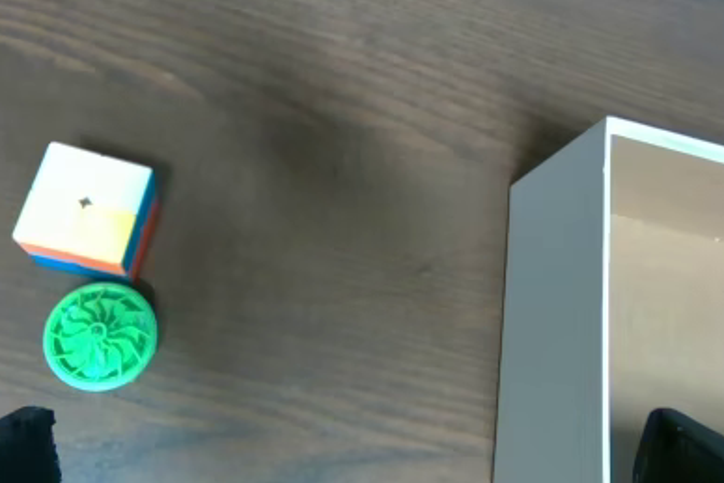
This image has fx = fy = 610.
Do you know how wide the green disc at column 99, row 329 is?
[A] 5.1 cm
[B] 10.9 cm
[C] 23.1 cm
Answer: [A] 5.1 cm
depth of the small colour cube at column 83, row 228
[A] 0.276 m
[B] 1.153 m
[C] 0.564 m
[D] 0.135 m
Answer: [A] 0.276 m
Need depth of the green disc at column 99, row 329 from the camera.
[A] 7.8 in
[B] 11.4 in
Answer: [B] 11.4 in
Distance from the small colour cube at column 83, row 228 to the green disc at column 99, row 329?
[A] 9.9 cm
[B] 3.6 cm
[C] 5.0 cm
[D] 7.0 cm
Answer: [C] 5.0 cm
